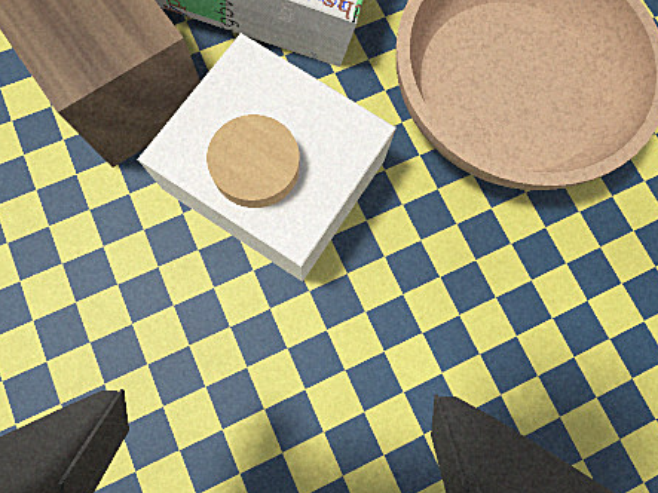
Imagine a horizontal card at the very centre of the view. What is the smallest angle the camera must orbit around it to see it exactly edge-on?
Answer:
77 degrees
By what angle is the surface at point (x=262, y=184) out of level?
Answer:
0 degrees
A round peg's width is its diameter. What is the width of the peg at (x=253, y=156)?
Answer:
0.029m
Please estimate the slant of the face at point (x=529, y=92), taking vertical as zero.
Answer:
90 degrees
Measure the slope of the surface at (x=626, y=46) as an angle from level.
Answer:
67 degrees
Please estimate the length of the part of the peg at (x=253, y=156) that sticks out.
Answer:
0.008m
